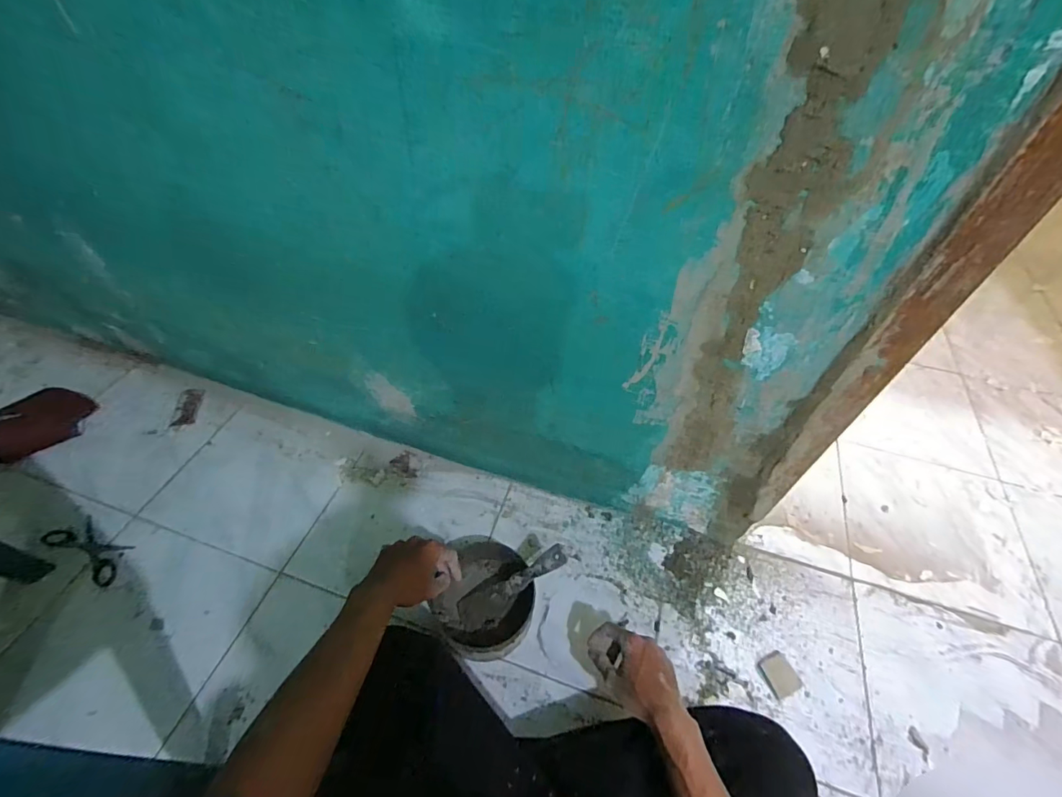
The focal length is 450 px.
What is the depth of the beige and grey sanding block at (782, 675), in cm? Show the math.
Endpoints: (766, 654), (792, 695)
Physical span ≈ 7.1 cm
Apparent span = √((792 − 766)² + (695 − 654)²) = 49 px
Distance from the camera = focal length × physical span / apparent span = 450 × 7.1 / 49 = 65.2 cm
